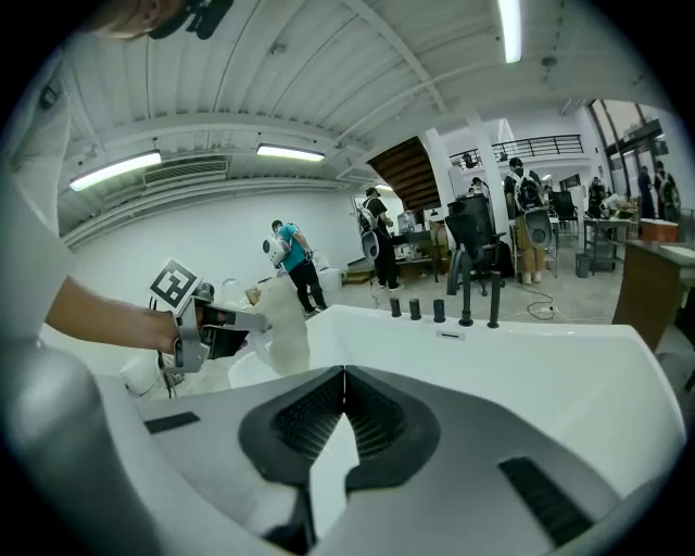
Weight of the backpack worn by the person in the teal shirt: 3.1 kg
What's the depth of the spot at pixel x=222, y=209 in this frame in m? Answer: approximately 2.3 meters
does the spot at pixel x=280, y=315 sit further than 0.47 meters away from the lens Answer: no
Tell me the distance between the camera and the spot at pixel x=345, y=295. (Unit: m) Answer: approximately 3.1 meters
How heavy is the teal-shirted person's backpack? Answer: The backpack weighs 3.1 kg.
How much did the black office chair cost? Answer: I can't tell the chair's price from the photo.
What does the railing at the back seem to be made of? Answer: Dark painted metal.
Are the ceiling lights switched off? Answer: No, the ceiling lights are on.
